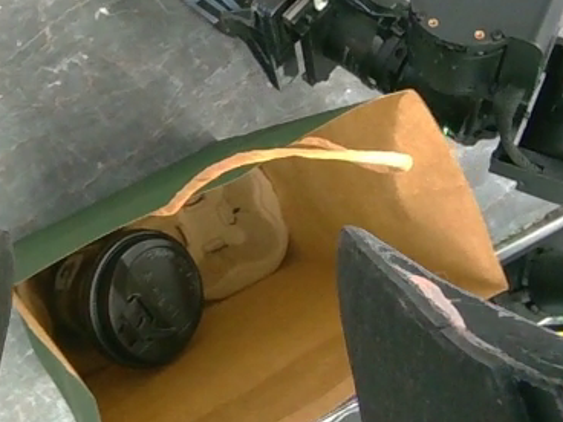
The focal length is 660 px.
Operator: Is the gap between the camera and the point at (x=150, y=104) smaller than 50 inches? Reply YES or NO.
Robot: YES.
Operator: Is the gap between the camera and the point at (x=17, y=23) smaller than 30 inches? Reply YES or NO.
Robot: YES.
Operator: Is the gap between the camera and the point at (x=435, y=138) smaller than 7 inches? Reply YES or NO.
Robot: NO.
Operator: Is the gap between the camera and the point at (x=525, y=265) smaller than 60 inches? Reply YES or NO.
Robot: YES.
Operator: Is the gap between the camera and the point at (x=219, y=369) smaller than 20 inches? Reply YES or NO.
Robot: YES.
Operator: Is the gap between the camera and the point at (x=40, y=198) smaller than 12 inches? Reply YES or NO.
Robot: NO.
